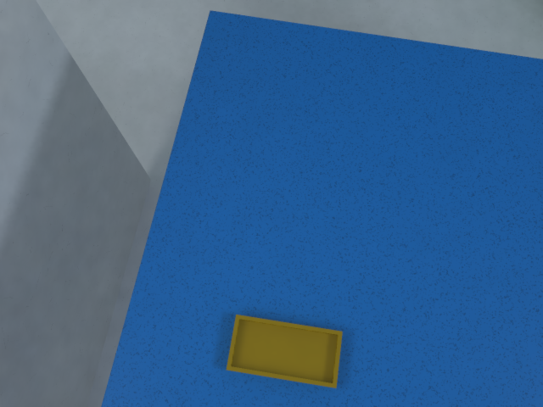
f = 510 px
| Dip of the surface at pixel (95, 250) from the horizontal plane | 90° |
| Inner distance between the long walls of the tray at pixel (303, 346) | 0.057 m |
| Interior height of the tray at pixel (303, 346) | 0.008 m |
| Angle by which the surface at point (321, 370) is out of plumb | 90° |
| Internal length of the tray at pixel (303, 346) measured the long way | 0.125 m |
